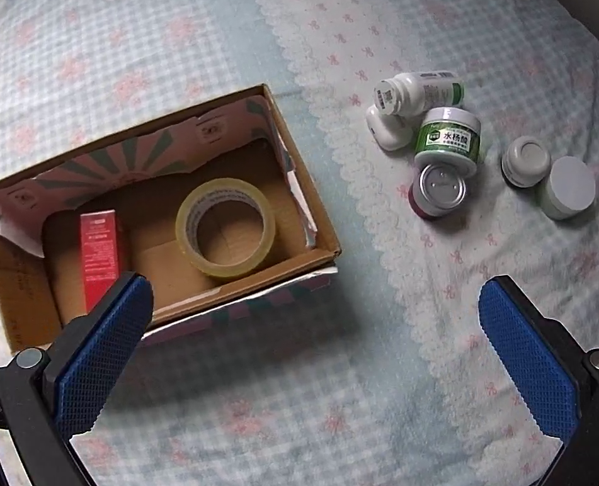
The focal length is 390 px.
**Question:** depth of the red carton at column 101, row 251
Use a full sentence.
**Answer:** Looking through the camera, the red carton at column 101, row 251 is about 35.0 cm away.

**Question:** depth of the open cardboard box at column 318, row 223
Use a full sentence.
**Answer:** Looking through the camera, the open cardboard box at column 318, row 223 is about 31.2 cm away.

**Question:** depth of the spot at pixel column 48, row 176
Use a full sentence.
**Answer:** Looking through the camera, the spot at pixel column 48, row 176 is about 31.8 cm away.

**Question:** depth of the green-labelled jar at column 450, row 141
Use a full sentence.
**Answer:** Looking through the camera, the green-labelled jar at column 450, row 141 is about 35.7 cm away.

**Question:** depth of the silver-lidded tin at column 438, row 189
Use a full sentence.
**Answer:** Looking through the camera, the silver-lidded tin at column 438, row 189 is about 37.5 cm away.

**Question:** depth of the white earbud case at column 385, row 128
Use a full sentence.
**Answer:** Looking through the camera, the white earbud case at column 385, row 128 is about 40.4 cm away.

